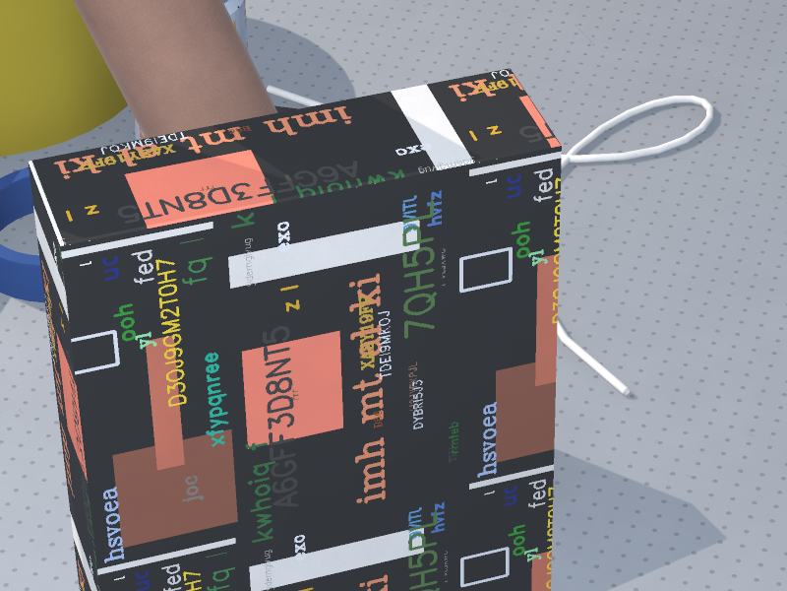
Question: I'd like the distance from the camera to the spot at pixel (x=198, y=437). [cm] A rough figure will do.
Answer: 104

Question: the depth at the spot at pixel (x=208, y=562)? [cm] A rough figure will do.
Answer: 108

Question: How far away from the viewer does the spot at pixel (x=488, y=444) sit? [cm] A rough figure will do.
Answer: 109

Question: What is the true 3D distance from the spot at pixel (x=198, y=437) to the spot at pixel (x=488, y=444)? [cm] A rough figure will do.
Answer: 12

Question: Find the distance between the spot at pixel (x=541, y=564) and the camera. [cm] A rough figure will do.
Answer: 114

